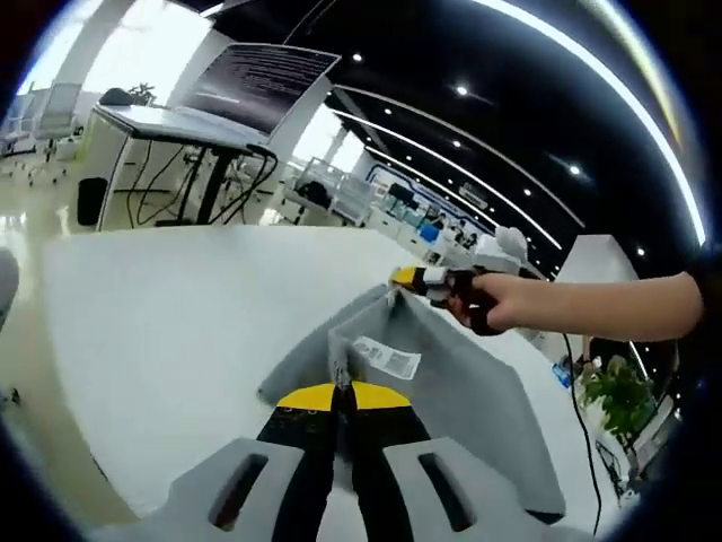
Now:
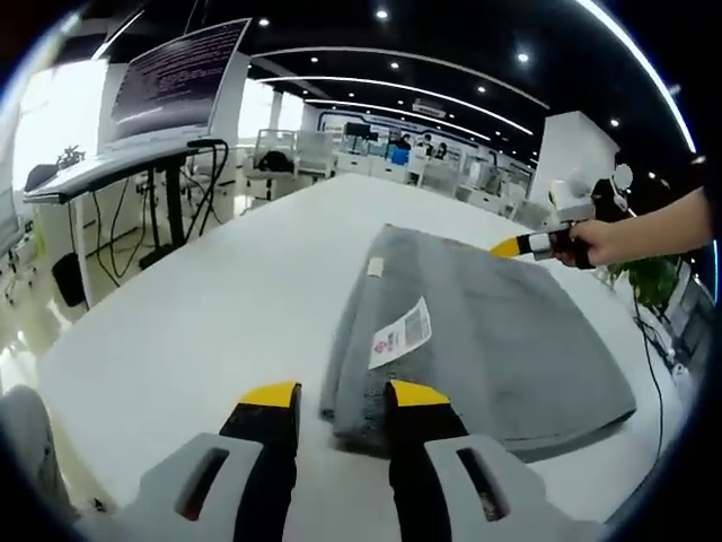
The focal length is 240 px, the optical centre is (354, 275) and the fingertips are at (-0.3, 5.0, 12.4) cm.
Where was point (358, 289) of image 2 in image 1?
[331, 323]
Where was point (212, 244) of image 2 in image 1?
[232, 234]
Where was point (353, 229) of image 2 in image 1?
[354, 278]
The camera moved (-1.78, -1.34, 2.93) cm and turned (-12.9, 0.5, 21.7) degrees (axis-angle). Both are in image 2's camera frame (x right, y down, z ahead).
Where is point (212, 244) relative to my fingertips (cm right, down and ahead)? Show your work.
Same point in image 1: (232, 234)
Lens distortion: too large to triangulate
Estimated depth ≈ 25.3 cm
Right of the camera ≈ -17.1 cm
Down from the camera ≈ -3.7 cm
Offset = (right, down, depth) - fingertips = (-17.1, -3.7, 25.3) - (-0.3, 5.0, 12.4) = (-16.8, -8.7, 12.9) cm
Between the fingers? no
